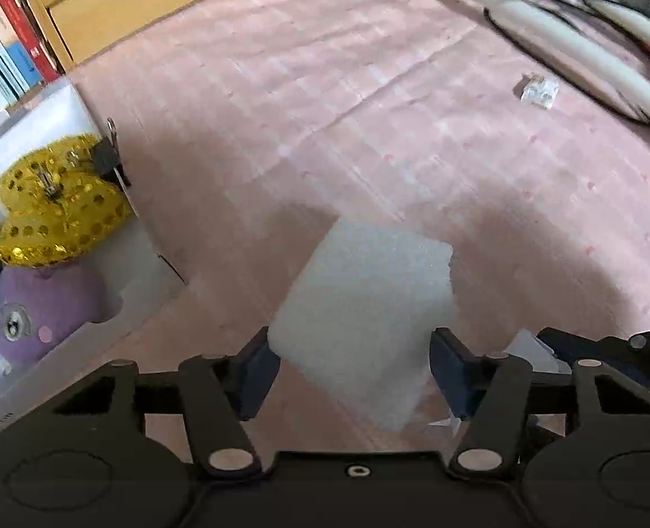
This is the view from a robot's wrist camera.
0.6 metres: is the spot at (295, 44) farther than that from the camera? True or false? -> false
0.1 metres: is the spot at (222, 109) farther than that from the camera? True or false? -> true
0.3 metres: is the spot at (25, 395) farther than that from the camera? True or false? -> false
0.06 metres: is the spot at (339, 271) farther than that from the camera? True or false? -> true
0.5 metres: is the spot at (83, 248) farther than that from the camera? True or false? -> false
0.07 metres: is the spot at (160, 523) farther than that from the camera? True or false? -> false
